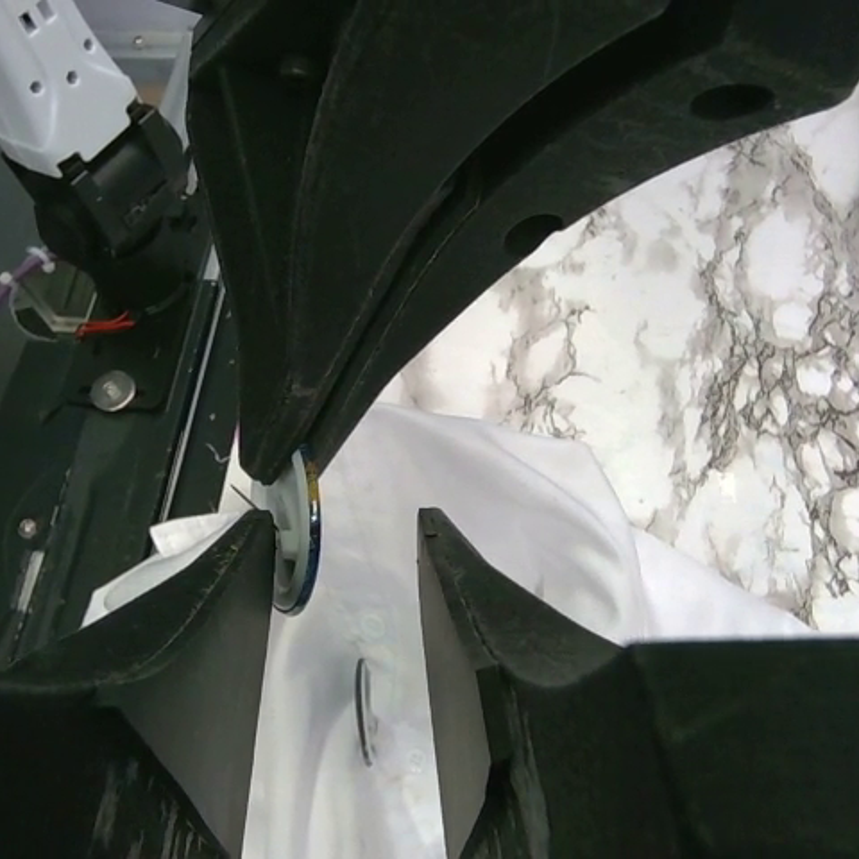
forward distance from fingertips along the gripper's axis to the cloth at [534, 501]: 0.083 m
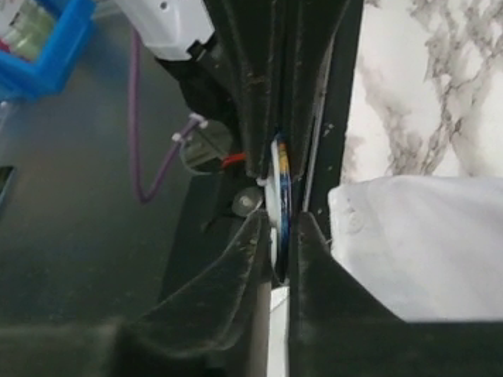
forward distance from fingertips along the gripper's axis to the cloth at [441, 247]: 0.056 m
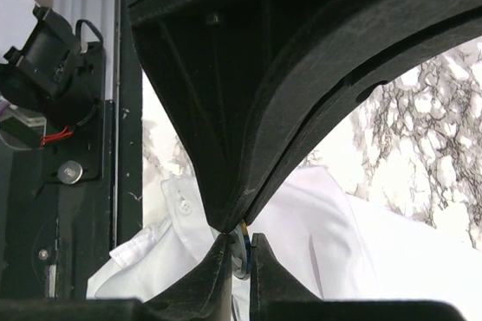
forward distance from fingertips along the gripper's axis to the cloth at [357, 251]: 0.069 m
